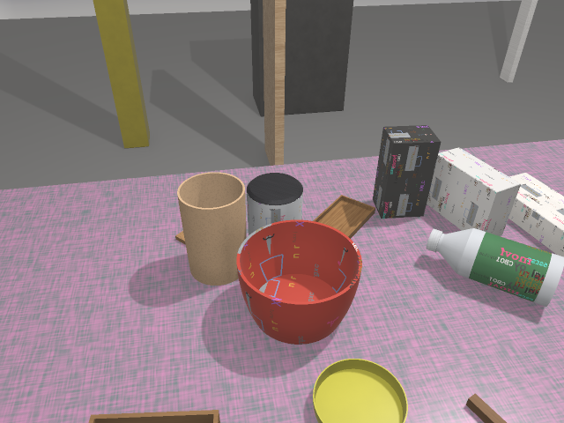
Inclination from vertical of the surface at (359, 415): 90°
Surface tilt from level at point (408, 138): 2°
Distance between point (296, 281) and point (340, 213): 0.172 meters
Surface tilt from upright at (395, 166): 0°
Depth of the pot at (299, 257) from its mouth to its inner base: 0.078 meters
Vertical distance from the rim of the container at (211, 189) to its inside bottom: 0.122 meters
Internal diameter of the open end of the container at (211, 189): 0.077 meters
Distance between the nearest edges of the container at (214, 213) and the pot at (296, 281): 0.019 meters
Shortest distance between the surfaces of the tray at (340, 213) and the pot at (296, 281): 0.079 meters
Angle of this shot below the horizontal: 36°
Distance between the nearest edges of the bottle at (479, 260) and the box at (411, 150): 0.081 meters
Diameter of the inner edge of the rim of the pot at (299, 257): 0.136 meters
